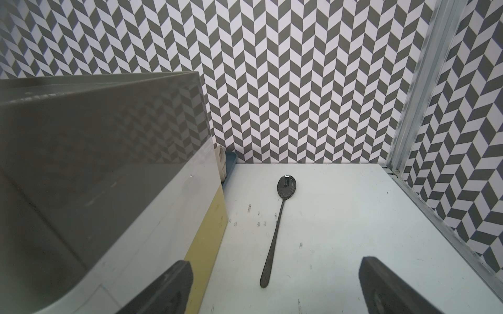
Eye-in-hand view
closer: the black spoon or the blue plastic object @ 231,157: black spoon
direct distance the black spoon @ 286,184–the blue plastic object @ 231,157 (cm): 21.5
